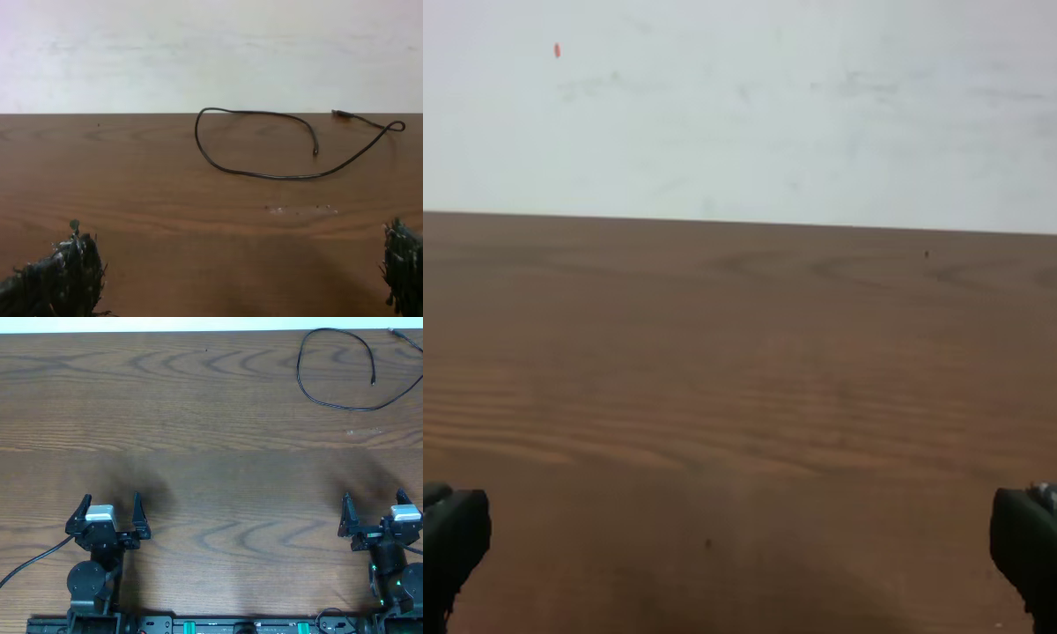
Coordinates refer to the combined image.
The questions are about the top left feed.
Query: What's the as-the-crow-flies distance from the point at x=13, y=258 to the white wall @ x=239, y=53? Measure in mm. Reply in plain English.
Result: The straight-line distance between the point at x=13, y=258 and the white wall @ x=239, y=53 is 465 mm.
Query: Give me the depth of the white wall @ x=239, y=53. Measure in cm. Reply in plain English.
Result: The depth of the white wall @ x=239, y=53 is 54.5 cm.
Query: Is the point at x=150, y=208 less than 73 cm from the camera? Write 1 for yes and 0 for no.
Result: 1
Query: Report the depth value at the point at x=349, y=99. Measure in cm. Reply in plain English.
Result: Measured from the camera, the point at x=349, y=99 is 55.5 cm away.
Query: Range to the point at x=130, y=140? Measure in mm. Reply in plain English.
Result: From the lens, the point at x=130, y=140 is about 542 mm away.
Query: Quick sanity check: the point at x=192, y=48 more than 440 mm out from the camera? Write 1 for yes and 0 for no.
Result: 1
